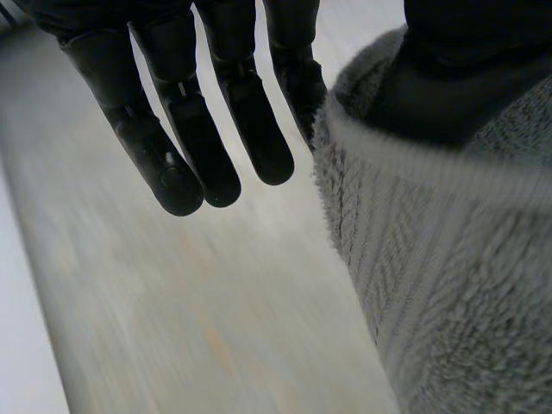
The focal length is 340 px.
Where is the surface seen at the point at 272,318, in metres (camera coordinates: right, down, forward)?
(-0.005, 0.146, 0.454)

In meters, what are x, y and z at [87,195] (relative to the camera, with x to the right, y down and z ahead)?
(-0.288, -0.022, 0.512)

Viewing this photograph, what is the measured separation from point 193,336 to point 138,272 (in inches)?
4.67

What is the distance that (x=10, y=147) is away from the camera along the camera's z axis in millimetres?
546

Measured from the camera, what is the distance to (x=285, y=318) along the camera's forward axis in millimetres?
455

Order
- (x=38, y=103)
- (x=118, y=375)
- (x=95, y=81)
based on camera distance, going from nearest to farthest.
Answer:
(x=95, y=81) < (x=118, y=375) < (x=38, y=103)

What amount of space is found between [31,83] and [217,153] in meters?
0.631

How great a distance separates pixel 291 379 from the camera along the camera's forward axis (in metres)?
0.439

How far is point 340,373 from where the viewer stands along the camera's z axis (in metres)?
0.445

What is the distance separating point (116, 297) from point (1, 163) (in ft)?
1.003

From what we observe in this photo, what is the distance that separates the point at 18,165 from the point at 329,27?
573 millimetres

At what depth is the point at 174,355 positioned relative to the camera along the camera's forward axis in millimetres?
442

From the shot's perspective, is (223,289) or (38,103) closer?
(223,289)

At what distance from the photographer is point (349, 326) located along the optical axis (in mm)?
457

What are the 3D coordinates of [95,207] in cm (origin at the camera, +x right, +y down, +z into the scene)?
(-27.2, -0.4, 50.4)

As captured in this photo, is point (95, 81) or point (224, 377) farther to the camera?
point (224, 377)

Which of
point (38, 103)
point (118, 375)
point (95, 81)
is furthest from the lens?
point (38, 103)

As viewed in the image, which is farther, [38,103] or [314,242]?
[38,103]

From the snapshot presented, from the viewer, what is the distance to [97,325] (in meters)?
0.452

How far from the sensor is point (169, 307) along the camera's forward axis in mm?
458

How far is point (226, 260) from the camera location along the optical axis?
18.65 inches

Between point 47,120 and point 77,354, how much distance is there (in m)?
0.375

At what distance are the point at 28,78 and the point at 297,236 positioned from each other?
0.542 meters
